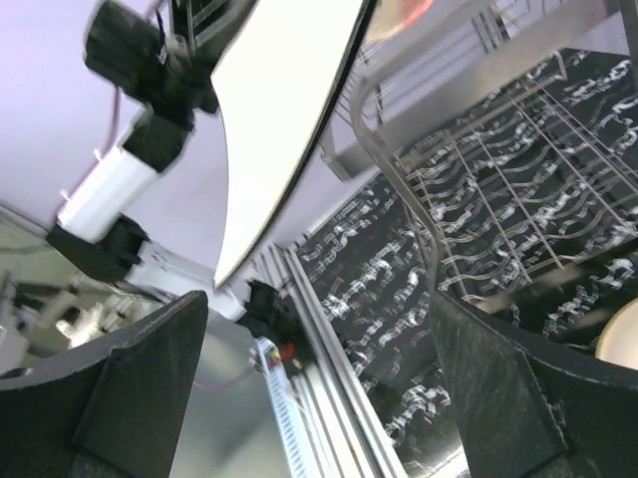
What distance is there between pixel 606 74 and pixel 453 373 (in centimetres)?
78.1

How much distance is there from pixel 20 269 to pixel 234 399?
657 mm

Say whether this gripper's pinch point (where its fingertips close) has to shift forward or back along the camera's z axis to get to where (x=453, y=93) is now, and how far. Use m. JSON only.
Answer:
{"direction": "forward", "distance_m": 0.145}

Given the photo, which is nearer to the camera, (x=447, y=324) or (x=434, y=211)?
(x=447, y=324)

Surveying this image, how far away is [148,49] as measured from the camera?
395 millimetres

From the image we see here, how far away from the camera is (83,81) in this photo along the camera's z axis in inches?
27.78

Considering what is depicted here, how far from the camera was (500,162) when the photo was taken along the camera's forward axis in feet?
2.318

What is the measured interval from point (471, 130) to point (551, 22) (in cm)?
56.9

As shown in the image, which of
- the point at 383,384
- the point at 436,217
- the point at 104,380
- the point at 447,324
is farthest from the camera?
the point at 436,217

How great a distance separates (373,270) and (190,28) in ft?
1.749

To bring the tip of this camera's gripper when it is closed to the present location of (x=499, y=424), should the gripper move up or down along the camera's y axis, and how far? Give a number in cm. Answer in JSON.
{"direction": "down", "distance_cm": 2.4}

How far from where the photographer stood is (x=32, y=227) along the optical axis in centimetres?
80.8

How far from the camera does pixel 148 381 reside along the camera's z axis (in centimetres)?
9.8

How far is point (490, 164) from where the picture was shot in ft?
2.359

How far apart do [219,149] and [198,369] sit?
0.523m

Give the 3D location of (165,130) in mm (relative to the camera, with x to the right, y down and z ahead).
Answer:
(-180, -129, 446)

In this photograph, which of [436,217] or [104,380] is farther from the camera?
[436,217]

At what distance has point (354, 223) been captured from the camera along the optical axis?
2.877ft

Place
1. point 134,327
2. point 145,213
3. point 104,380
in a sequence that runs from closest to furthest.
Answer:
point 104,380 < point 134,327 < point 145,213

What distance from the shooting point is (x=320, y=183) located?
971 millimetres

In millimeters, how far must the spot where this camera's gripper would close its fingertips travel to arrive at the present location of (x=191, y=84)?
329

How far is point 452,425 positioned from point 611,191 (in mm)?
397

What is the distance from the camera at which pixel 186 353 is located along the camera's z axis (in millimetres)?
125

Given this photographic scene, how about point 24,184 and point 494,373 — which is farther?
point 24,184

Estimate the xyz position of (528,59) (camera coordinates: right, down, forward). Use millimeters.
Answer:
(147, -131, 276)

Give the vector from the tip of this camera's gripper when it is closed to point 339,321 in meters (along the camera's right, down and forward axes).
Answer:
(0.033, 0.128, 0.590)

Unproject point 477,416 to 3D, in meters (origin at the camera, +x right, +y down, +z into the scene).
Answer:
(0.042, 0.048, 0.106)
